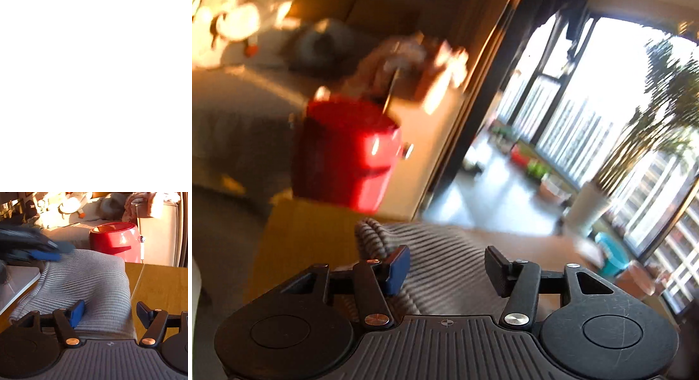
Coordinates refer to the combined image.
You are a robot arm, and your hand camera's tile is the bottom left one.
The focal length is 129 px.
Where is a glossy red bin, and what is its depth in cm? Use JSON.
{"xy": [116, 241], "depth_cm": 51.4}
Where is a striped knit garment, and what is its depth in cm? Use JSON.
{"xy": [84, 284], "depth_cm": 17.4}
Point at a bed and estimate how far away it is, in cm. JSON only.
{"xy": [68, 230], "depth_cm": 114.2}
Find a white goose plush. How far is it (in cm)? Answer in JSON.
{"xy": [76, 199], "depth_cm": 135.2}
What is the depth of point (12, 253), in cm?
12.3
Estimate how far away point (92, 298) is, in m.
0.152
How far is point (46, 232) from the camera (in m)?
1.382
